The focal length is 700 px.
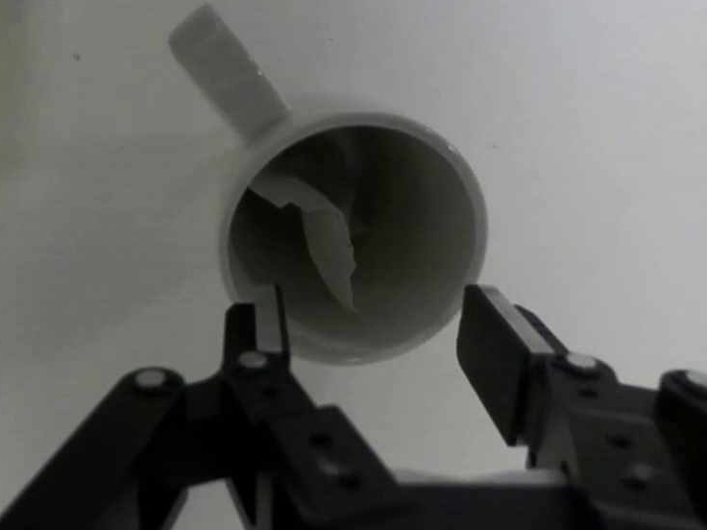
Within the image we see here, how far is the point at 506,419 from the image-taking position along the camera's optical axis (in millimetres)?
153

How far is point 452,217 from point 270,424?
0.109m

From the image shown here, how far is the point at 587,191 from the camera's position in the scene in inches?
11.92

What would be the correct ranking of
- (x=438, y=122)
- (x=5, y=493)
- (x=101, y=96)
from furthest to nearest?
1. (x=5, y=493)
2. (x=438, y=122)
3. (x=101, y=96)

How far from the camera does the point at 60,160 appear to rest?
0.845 ft

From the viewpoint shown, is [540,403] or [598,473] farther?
[540,403]

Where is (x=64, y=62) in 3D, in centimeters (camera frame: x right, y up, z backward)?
(-10.5, 7.4, -24.5)

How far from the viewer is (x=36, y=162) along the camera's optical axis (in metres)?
0.256

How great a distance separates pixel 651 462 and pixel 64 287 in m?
0.237

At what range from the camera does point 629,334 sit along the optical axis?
13.16 inches

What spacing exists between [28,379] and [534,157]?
0.760ft

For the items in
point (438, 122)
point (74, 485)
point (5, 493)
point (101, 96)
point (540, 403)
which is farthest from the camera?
point (5, 493)

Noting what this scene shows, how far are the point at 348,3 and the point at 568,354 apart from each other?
0.166 m

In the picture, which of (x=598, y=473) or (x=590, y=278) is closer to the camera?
(x=598, y=473)

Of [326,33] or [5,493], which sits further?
[5,493]

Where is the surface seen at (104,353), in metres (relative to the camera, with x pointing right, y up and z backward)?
(-0.107, -0.038, -0.293)

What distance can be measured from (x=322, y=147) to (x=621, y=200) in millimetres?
133

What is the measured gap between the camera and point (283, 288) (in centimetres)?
20.8

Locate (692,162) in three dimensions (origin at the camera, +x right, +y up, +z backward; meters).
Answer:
(0.135, 0.042, -0.306)

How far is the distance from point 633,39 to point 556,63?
0.097 ft

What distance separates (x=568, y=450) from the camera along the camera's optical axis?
11.3cm

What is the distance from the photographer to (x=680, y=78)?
29.1cm

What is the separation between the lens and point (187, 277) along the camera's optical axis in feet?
0.940
